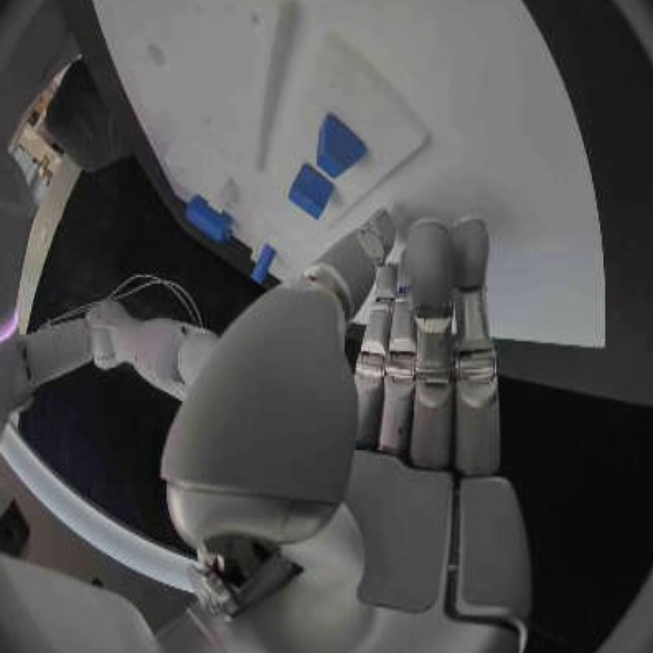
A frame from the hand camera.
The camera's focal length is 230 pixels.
How much is the distance from the spot at pixel (421, 200) to the spot at pixel (230, 89)?
(a) 0.107 meters (b) 0.816 meters (c) 0.415 meters (d) 0.211 meters

a

Using depth, how far is the spot at pixel (361, 88) from the spot at pixel (477, 172)?
(a) 0.011 meters (b) 0.053 meters (c) 0.024 meters

b

How far does the camera sit from the spot at pixel (230, 89)?
(a) 0.082 meters (b) 0.174 meters

a

Where along the depth axis is the spot at pixel (246, 175), counting from the camera?
(a) 0.150 meters (b) 0.082 meters (c) 0.272 meters (d) 0.045 meters

a

From this vantage point, how far off is the spot at pixel (361, 88)?
(a) 0.061 meters (b) 0.040 meters

a

distance camera the spot at pixel (421, 200)
(a) 0.099 meters (b) 0.751 meters (c) 0.194 meters (d) 0.382 meters

a

Could you estimate how far the spot at pixel (520, 236) is from the camera?
(a) 0.077 meters (b) 0.040 meters (c) 0.010 meters (d) 0.020 meters

a

